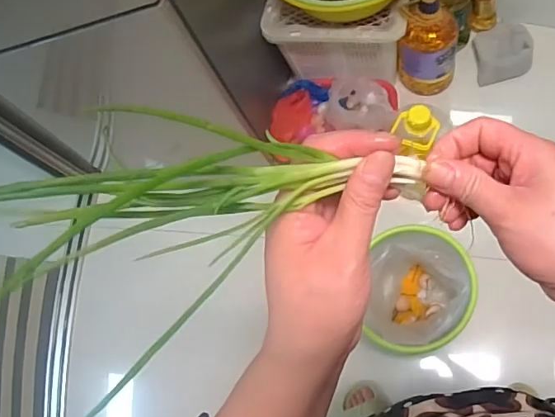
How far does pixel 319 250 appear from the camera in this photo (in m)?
0.25

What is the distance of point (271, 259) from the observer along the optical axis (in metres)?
0.26

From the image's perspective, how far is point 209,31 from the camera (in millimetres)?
1115

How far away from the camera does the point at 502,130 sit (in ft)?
0.84

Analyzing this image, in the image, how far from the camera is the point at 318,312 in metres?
0.25

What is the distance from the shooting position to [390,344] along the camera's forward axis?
0.95m

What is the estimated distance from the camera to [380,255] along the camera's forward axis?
1033mm

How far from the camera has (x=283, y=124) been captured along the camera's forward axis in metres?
1.32
